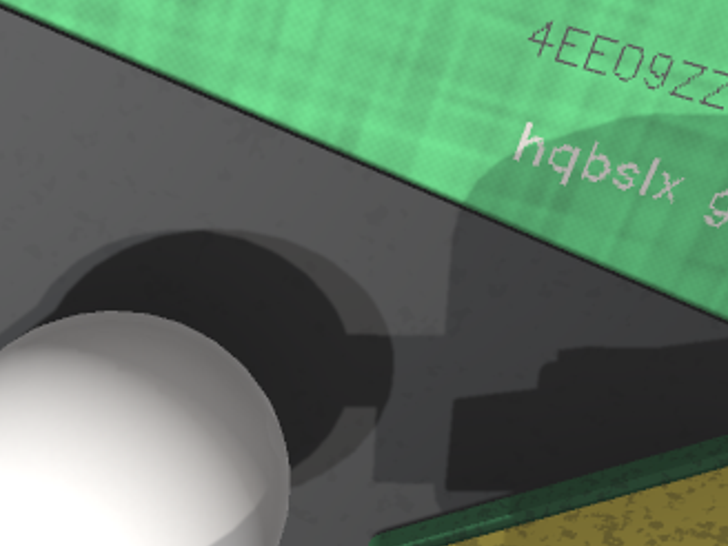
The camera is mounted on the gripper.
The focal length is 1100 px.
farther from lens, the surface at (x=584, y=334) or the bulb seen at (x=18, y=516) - The surface at (x=584, y=334).
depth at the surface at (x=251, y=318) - 15.4 cm.
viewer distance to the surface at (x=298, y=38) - 13.8 cm.
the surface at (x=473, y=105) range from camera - 14.2 cm.
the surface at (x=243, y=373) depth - 13.7 cm.
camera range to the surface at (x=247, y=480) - 12.7 cm.
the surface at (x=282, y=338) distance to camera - 15.6 cm.
